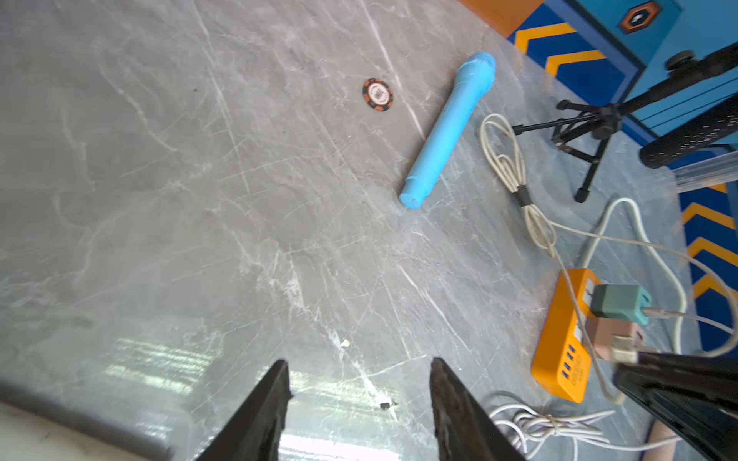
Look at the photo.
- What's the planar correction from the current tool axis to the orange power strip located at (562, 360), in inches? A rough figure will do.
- You'd move 9 inches right and 7 inches down.
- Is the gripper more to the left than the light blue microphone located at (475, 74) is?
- Yep
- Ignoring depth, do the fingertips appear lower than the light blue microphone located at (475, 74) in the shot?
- Yep.
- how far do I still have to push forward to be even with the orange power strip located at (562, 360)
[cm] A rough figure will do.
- 14 centimetres or so.
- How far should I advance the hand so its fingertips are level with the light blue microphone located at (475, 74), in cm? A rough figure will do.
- About 31 centimetres along the axis.
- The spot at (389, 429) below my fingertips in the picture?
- Yep.
